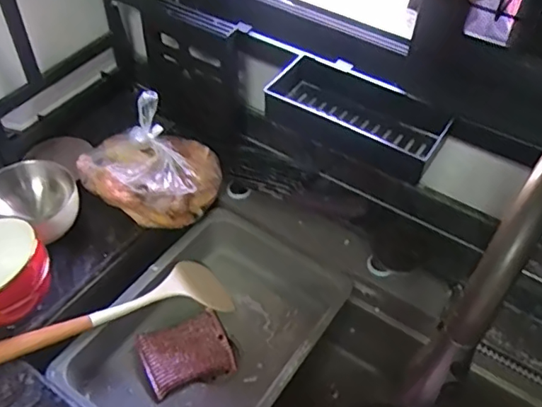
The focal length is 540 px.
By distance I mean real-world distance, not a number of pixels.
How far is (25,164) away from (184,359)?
364mm

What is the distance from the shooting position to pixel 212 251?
2.855 feet

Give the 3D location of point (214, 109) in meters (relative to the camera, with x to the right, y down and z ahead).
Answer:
(-0.094, -0.155, 0.895)

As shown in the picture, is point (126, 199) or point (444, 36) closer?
point (444, 36)

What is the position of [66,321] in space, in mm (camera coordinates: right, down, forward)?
(-257, 148, 676)

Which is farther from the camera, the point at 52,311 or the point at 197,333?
the point at 197,333

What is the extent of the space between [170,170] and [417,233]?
1.181 feet

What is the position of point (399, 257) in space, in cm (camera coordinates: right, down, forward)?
(18.5, 7.7, 78.3)

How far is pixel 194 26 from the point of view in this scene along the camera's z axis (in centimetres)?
78.1

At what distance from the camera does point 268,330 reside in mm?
794

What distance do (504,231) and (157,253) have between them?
53.7 centimetres

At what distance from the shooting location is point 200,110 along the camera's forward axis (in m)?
0.91

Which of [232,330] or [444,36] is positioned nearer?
[444,36]

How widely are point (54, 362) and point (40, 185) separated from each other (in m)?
0.26

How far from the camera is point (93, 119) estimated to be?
1000mm

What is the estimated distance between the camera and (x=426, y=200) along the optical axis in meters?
0.79

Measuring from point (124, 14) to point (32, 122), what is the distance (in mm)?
252

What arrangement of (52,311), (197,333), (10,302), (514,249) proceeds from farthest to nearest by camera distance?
(197,333), (52,311), (10,302), (514,249)

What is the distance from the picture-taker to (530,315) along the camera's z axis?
0.72 m

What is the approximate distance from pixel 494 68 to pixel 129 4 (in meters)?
0.63

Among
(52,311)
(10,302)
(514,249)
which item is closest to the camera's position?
(514,249)

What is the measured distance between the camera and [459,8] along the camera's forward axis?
62.0cm

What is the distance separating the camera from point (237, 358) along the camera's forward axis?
0.78 m
